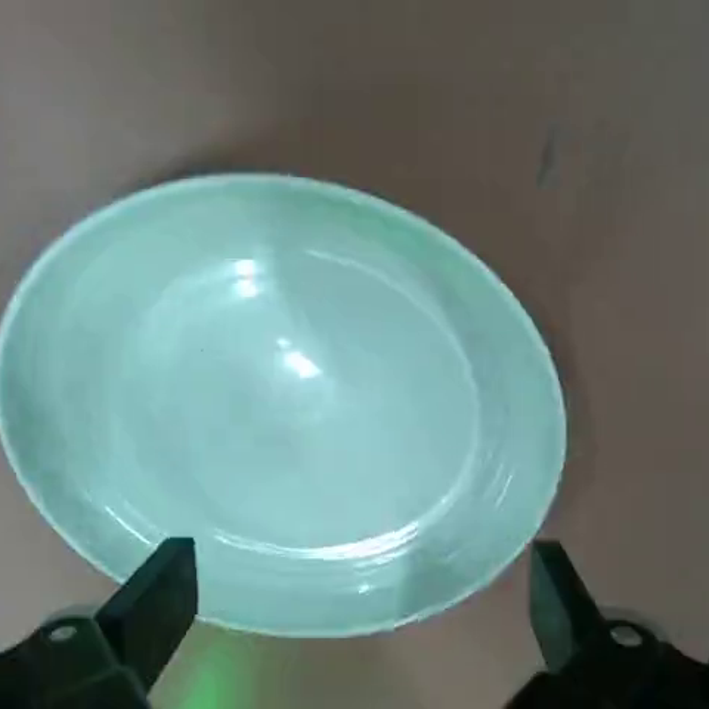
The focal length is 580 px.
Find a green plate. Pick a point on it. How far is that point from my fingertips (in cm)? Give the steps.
Where the fingertips would meet: at (366, 548), depth ~ 15.6 cm
Green plate: at (268, 368), depth ~ 20.1 cm
Forward = object depth - fingertip depth = 20.1 - 15.6 = 4.5 cm
Right of the fingertips ~ -3.7 cm
Down from the fingertips ~ -4.9 cm
Distance = sqrt(forward**2 + right**2 + down**2) = sqrt(4.5**2 + (-3.7)**2 + (-4.9)**2) = 7.6 cm
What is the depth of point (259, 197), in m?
0.163
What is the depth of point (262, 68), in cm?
16.0
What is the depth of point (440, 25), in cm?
15.4
